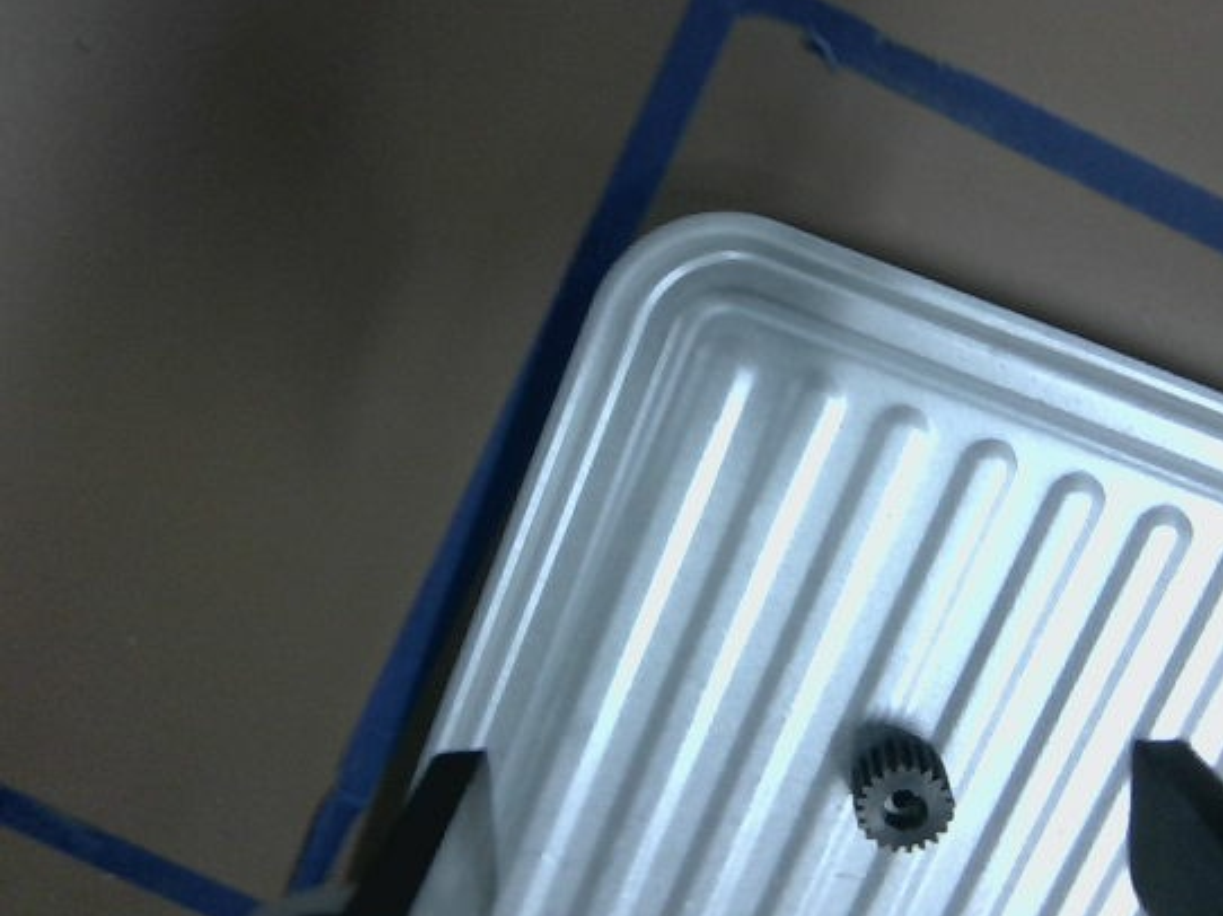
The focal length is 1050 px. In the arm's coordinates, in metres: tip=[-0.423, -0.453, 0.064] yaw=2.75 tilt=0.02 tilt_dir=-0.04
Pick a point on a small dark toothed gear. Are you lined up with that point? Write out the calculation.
Small dark toothed gear: at (899, 777)
Going straight down, the gripper lands at: (788, 617)
Error right in the picture ~ 0.022 m
Error up in the picture ~ -0.031 m
Picture right, in the arm's axes = (cos(yaw), sin(yaw)) = (cos(2.75), sin(2.75)) = (-0.924, 0.382)
Picture up, in the arm's axes = (-sin(yaw), cos(yaw)) = (-0.382, -0.924)
Move = error right * picture right + error up * picture up = 0.022 * (-0.924, 0.382) + (-0.031) * (-0.382, -0.924) = (-0.008, 0.037) m
Goal = tip + move = (-0.423, -0.453) + (-0.008, 0.037) = (-0.431, -0.416) m
Length of the move = sqrt((-0.008)**2 + 0.037**2) = 0.038 m
Lined up (within 0.02 m)? 0.038 >= 0.02, so no
